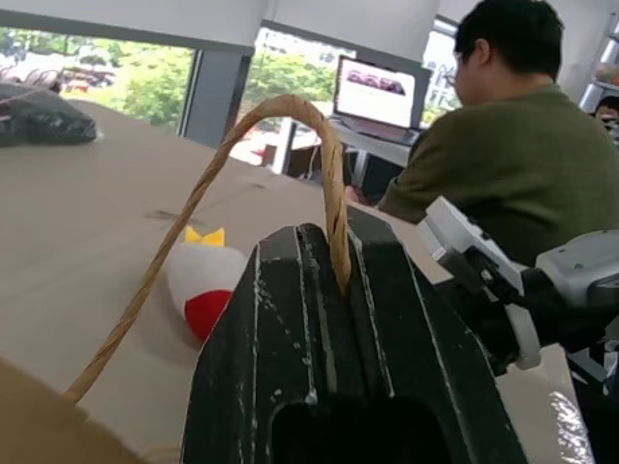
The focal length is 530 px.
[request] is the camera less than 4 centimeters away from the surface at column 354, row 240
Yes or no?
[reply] No.
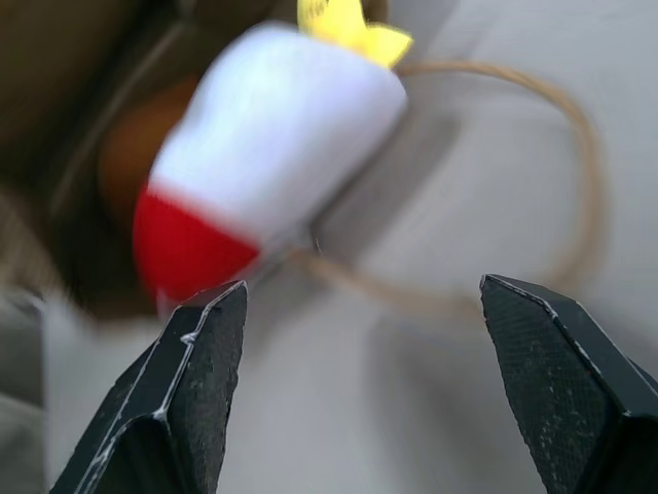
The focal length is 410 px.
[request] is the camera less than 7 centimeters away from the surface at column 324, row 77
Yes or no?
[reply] No.
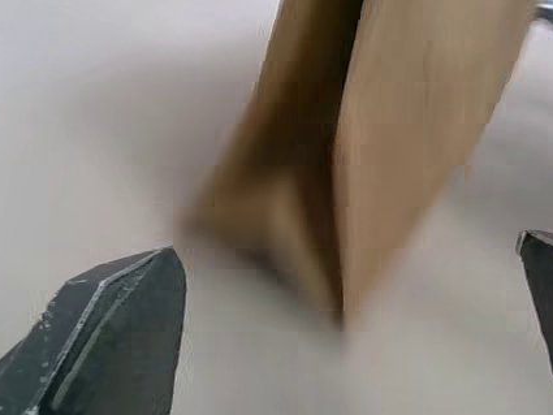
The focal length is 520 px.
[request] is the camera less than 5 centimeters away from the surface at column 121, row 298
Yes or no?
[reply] No.
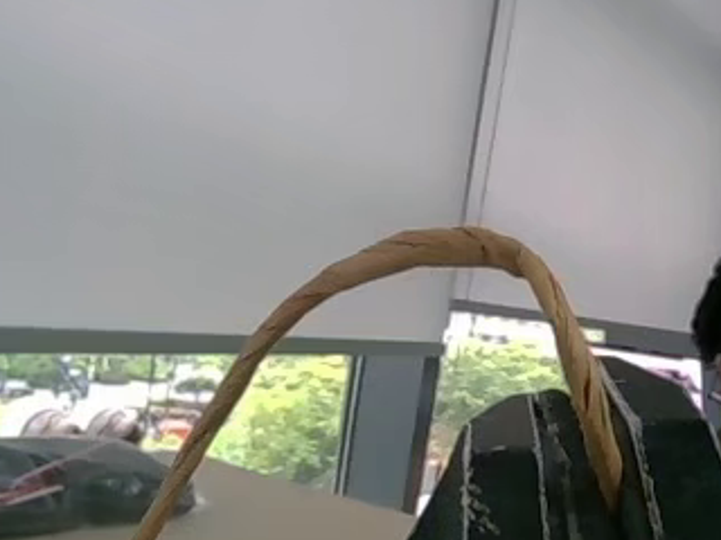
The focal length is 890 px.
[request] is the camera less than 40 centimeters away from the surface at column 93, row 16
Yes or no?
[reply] No.
